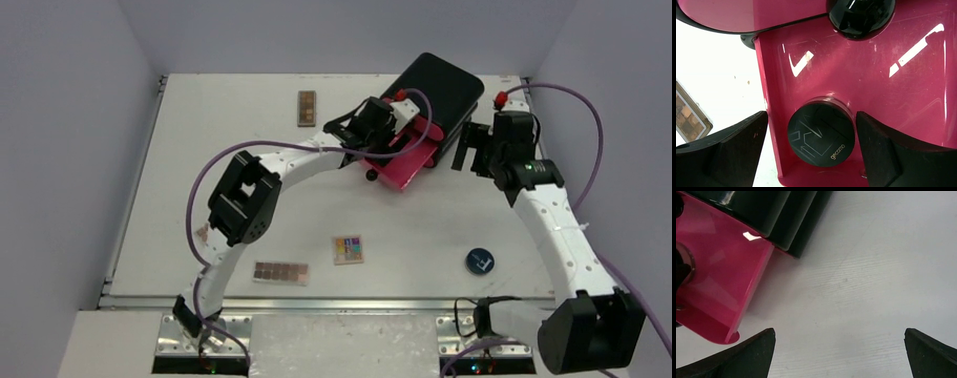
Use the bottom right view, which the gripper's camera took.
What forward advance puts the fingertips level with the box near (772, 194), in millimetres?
Still 102 millimetres.
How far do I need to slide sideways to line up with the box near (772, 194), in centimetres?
5.4 centimetres to the left, approximately.
